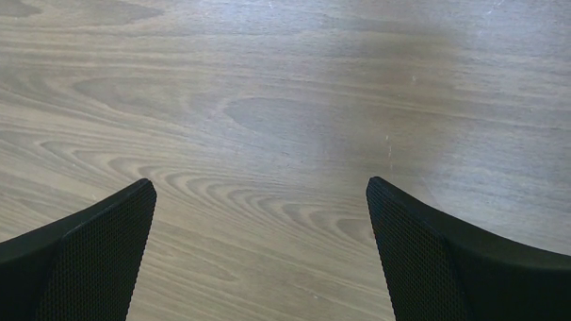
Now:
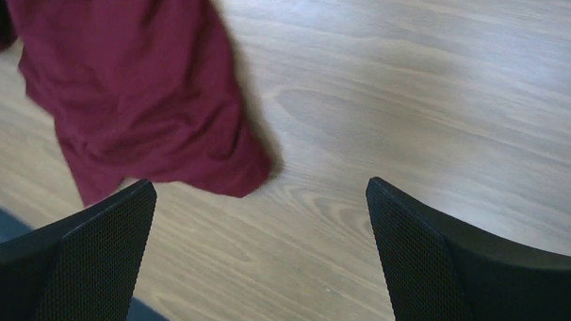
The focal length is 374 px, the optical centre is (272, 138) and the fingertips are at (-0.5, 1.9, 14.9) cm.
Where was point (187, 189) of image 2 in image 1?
[160, 217]
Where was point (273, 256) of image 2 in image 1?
[256, 271]
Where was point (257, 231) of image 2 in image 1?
[236, 249]
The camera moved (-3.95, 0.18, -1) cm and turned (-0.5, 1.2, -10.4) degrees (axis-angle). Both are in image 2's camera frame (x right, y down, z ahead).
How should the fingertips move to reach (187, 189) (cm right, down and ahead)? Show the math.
In image 1: (160, 217)
Lens distortion: small
Without the rotation = (160, 217) rotated by (0.5, -1.2, 10.4) degrees = (139, 192)
Shift in x = 139 - 187 = -48 px
Pixels from centre = 139 - 272 = -133 px
Depth = (focal length * move right - pixels from centre * move ahead) / shift = (374 * (-3.95) - (-133) * (-1)) / (-48) = (-1477.3 - 133) / (-48) = -1610.3 / (-48) = 33.5 cm
Right of the camera = (x - centre x) * depth / focal length = (187 - 272) * 33.5 / 374 = -7.6 cm
Down from the camera = (y - centre y) * depth / focal length = (189 - 138) * 33.5 / 374 = 4.6 cm
Offset = (right, down, depth) - fingertips = (-7.6, 4.6, 33.5) - (-0.5, 1.9, 14.9) = (-7.1, 2.7, 18.6) cm
Would closing now pinch that exact spot? no
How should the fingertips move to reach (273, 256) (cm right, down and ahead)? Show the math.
In image 1: (256, 271)
Lens distortion: small
Without the rotation = (256, 271) rotated by (0.5, -1.2, 10.4) degrees = (225, 262)
Shift in x = 225 - 273 = -48 px
Pixels from centre = 225 - 272 = -47 px
Depth = (focal length * move right - pixels from centre * move ahead) / shift = (374 * (-3.95) - (-47) * (-1)) / (-48) = (-1477.3 - 47) / (-48) = -1524.3 / (-48) = 31.8 cm
Right of the camera = (x - centre x) * depth / focal length = (273 - 272) * 31.8 / 374 = 0.1 cm
Down from the camera = (y - centre y) * depth / focal length = (256 - 138) * 31.8 / 374 = 10.0 cm
Offset = (right, down, depth) - fingertips = (0.1, 10.0, 31.8) - (-0.5, 1.9, 14.9) = (0.6, 8.1, 16.9) cm
Would closing now pinch that exact spot? no
